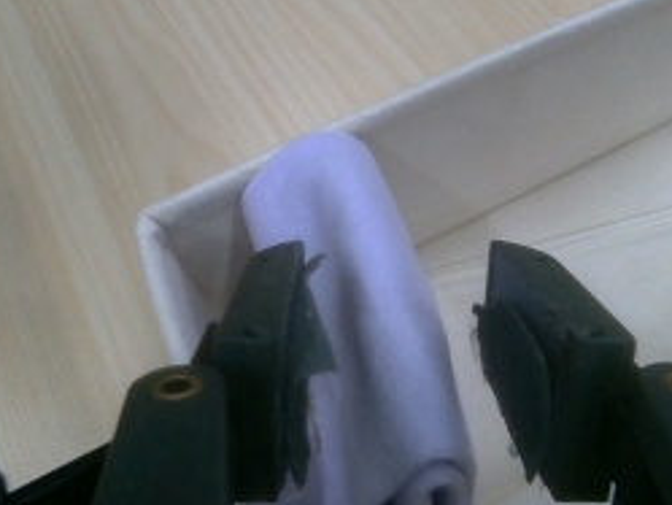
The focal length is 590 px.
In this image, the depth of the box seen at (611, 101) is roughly 199 millimeters.
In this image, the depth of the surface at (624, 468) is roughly 67 millimeters.
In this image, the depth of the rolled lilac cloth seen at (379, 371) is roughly 87 millimeters.
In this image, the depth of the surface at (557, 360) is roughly 73 millimeters.
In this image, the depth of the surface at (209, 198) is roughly 134 millimeters.
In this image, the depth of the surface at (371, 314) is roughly 90 millimeters.
